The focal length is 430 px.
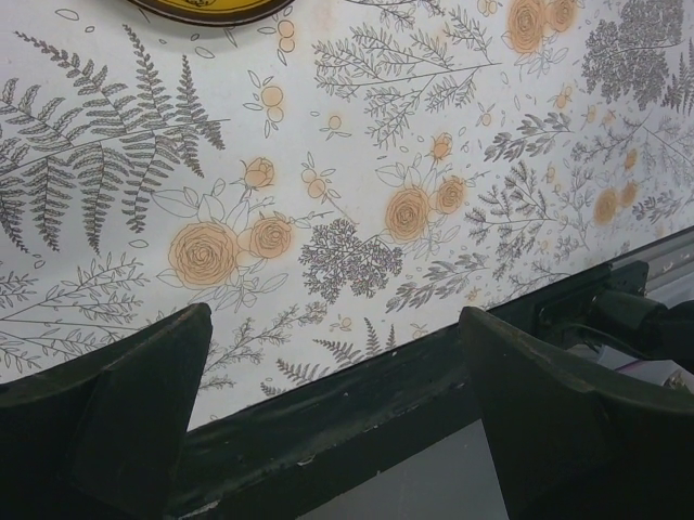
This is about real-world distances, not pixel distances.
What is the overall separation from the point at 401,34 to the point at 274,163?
0.117 m

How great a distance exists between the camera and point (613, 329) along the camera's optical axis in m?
0.434

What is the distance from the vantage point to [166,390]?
0.368 ft

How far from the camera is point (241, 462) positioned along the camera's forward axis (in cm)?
30.2

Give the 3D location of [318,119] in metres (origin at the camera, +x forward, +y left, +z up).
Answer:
(0.258, 0.012, 0.088)

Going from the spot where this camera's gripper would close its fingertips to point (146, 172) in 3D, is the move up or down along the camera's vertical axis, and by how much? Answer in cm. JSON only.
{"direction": "up", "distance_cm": 6.5}

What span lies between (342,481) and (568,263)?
1.005ft

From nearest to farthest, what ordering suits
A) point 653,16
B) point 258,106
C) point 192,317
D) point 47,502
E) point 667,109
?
point 47,502 < point 192,317 < point 258,106 < point 653,16 < point 667,109

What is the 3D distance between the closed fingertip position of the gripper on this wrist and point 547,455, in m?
0.079

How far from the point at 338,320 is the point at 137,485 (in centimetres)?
21.7

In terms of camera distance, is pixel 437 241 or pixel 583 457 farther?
pixel 437 241

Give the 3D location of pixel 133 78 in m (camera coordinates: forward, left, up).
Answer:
(0.205, 0.100, 0.091)

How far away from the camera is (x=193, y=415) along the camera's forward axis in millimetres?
272

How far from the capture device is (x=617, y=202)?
44.6 centimetres

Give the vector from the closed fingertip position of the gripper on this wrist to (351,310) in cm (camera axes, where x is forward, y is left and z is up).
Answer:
(16.2, -1.1, -1.6)

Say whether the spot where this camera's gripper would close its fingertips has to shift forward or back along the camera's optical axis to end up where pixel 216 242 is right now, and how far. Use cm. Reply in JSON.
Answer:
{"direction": "forward", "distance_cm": 9.9}

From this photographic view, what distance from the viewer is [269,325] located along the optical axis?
0.281m

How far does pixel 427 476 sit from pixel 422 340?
0.158 m

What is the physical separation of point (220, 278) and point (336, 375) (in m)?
0.122

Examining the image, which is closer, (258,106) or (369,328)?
(258,106)

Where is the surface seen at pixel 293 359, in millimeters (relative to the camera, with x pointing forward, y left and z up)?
(298, 32, -67)

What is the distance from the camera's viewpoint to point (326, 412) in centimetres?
32.8

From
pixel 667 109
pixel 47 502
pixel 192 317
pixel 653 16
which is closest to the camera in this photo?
pixel 47 502

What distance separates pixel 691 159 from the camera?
498 mm

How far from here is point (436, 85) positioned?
292 mm

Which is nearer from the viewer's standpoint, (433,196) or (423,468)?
(433,196)

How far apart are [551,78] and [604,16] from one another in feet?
0.253
